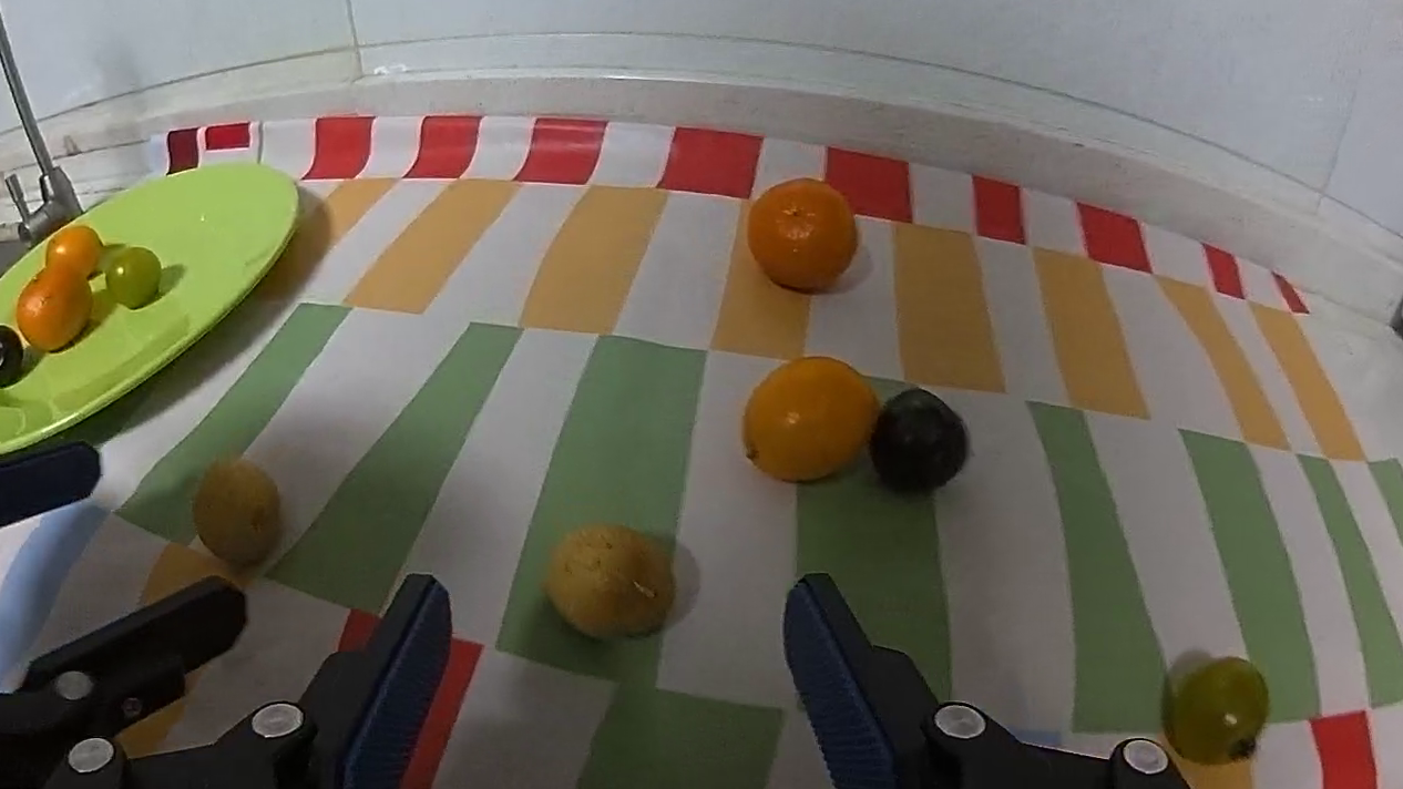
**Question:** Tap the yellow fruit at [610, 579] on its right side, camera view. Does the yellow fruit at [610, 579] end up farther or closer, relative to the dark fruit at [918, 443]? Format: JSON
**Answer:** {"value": "farther"}

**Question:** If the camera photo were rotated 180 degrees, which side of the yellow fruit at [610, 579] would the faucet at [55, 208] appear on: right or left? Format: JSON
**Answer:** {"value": "right"}

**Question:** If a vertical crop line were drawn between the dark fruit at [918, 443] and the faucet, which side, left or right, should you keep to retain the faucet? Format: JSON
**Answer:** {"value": "left"}

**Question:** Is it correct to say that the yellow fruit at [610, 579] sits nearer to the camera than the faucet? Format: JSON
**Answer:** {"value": "yes"}

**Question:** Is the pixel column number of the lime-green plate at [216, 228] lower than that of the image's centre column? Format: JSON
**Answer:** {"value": "yes"}

